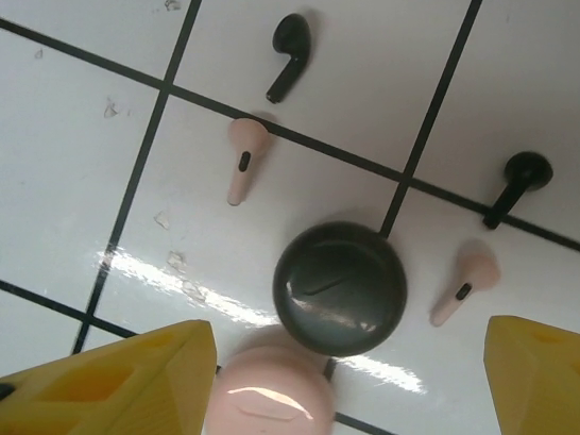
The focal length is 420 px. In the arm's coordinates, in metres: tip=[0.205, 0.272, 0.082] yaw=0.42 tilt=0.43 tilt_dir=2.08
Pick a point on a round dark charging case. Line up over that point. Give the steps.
Round dark charging case: at (340, 287)
Spot straight below the gripper: (354, 276)
Gap right in the picture ≈ -0.005 m
Gap up in the picture ≈ -0.003 m
Picture right, in the arm's axes = (cos(yaw), sin(yaw)) = (cos(0.42), sin(0.42)) = (0.913, 0.408)
Picture up, in the arm's axes = (-sin(yaw), cos(yaw)) = (-0.408, 0.913)
Move = gap right * picture right + gap up * picture up = -0.005 * (0.913, 0.408) + (-0.003) * (-0.408, 0.913) = (-0.003, -0.005) m
Goal = tip + move = (0.205, 0.272) + (-0.003, -0.005) = (0.202, 0.267) m
Distance to move = sqrt((-0.003)^2 + (-0.005)^2) = 0.006 m
Lined up before moving (within 0.02 m)? 0.006 < 0.02, so yes
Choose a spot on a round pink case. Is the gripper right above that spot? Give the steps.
Round pink case: at (274, 394)
Spot straight below the gripper: (354, 276)
Gap right in the picture ≈ -0.030 m
Gap up in the picture ≈ -0.042 m
Picture right, in the arm's axes = (cos(yaw), sin(yaw)) = (cos(0.42), sin(0.42)) = (0.913, 0.408)
Picture up, in the arm's axes = (-sin(yaw), cos(yaw)) = (-0.408, 0.913)
Move = gap right * picture right + gap up * picture up = -0.030 * (0.913, 0.408) + (-0.042) * (-0.408, 0.913) = (-0.010, -0.051) m
Goal = tip + move = (0.205, 0.272) + (-0.010, -0.051) = (0.195, 0.221) m
Distance to move = sqrt((-0.010)^2 + (-0.051)^2) = 0.052 m
Lined up (within 0.02 m)? 0.052 >= 0.02, so no
